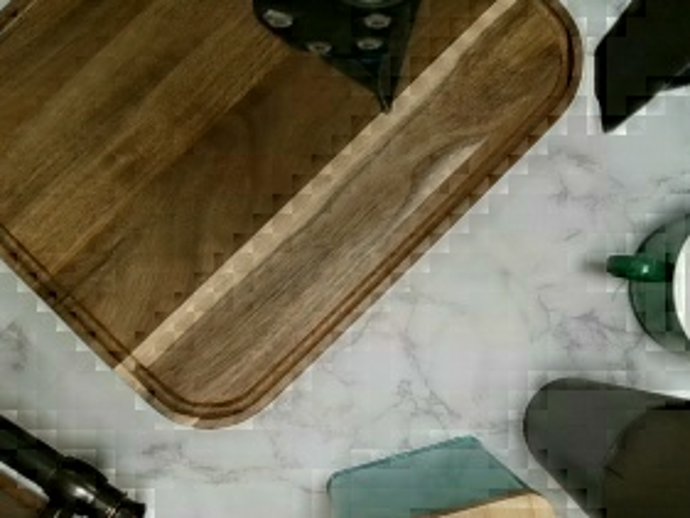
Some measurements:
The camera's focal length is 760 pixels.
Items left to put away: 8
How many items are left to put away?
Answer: There are 8 items left to put away.
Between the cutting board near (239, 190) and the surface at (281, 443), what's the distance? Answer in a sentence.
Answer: The actual distance between the cutting board near (239, 190) and the surface at (281, 443) is close to 7.0 inches.
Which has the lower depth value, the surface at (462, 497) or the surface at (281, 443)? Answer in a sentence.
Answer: For the surface at (462, 497) versus the surface at (281, 443), closer to the camera is the surface at (462, 497).
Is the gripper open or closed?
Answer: I can't tell for sure, as the gripper's fingers aren't clearly visible.
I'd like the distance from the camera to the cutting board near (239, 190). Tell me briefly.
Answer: The depth of the cutting board near (239, 190) is 20.3 inches.
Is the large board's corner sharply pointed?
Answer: No, it's rounded.
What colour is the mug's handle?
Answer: Dark green.
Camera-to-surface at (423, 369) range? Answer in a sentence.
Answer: The estimated depth of the surface at (423, 369) from the camera is 21.0 inches.
